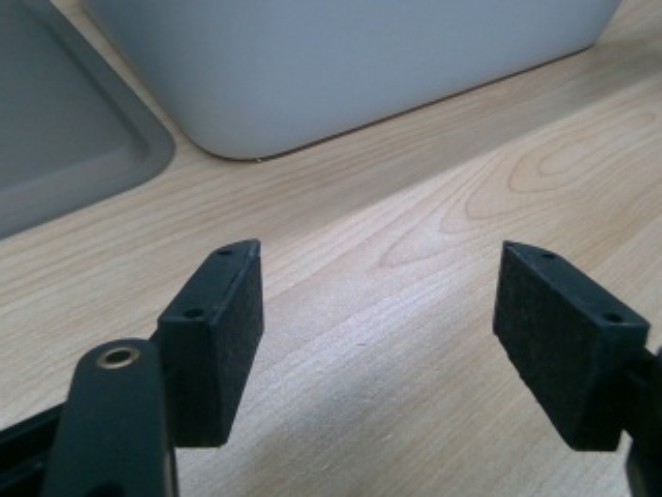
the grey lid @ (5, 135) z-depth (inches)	7.4
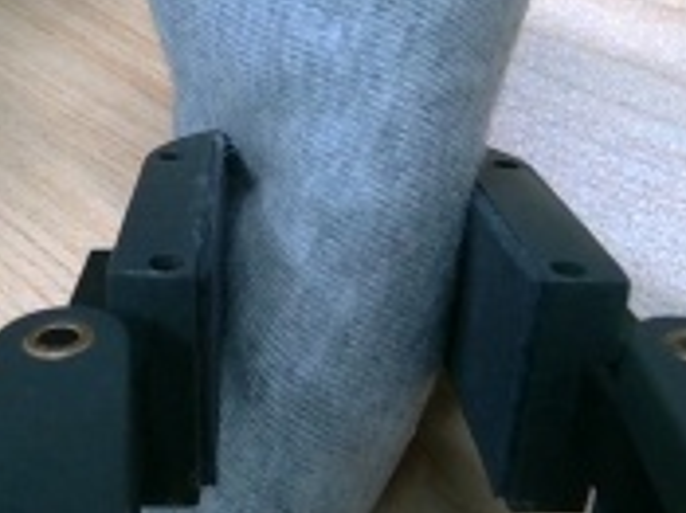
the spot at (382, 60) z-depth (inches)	3.0
